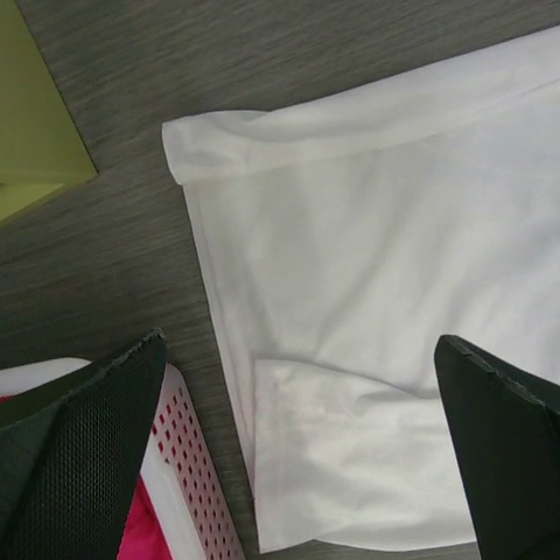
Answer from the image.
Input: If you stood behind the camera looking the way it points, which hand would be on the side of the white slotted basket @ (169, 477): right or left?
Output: left
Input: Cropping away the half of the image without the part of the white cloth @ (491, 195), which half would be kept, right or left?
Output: right
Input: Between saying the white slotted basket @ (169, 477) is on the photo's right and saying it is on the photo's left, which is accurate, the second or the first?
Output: the second
